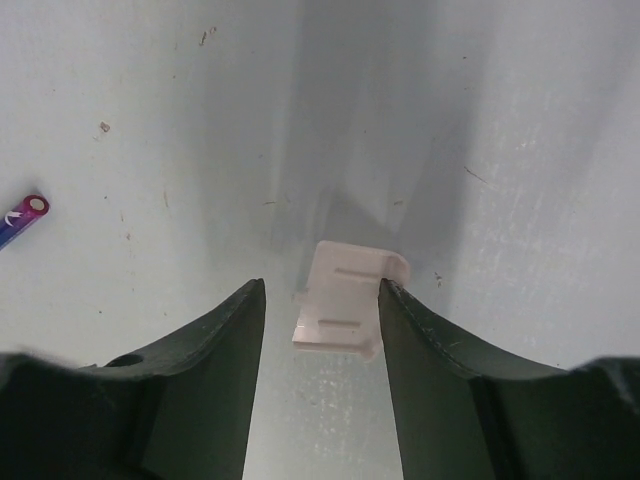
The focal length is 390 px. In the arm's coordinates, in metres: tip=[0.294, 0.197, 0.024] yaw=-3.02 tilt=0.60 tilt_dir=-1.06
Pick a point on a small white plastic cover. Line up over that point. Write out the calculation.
Small white plastic cover: at (345, 298)
Going straight down, the gripper lands at: (328, 275)
Gap right in the image: about 0.008 m
Gap up in the image: about -0.010 m
Image right, in the arm's axes = (cos(yaw), sin(yaw)) = (cos(-3.02), sin(-3.02)) = (-0.993, -0.121)
Image up, in the arm's axes = (-sin(yaw), cos(yaw)) = (0.121, -0.993)
Move = gap right * image right + gap up * image up = 0.008 * (-0.993, -0.121) + (-0.010) * (0.121, -0.993) = (-0.009, 0.009) m
New position = tip + move = (0.294, 0.197) + (-0.009, 0.009) = (0.285, 0.206) m
Distance to move = sqrt((-0.009)^2 + 0.009^2) = 0.013 m
Lined up already (within 0.02 m)? 0.013 < 0.02, so yes
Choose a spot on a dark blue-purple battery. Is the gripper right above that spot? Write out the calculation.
Dark blue-purple battery: at (22, 221)
Going straight down, the gripper lands at: (328, 275)
Gap right in the image: about -0.140 m
Gap up in the image: about 0.018 m
Image right, in the arm's axes = (cos(yaw), sin(yaw)) = (cos(-3.02), sin(-3.02)) = (-0.993, -0.121)
Image up, in the arm's axes = (-sin(yaw), cos(yaw)) = (0.121, -0.993)
Move = gap right * image right + gap up * image up = -0.140 * (-0.993, -0.121) + 0.018 * (0.121, -0.993) = (0.141, -0.001) m
New position = tip + move = (0.294, 0.197) + (0.141, -0.001) = (0.435, 0.196) m
Distance to move = sqrt(0.141^2 + (-0.001)^2) = 0.141 m
Lined up (within 0.02 m)? 0.141 >= 0.02, so no
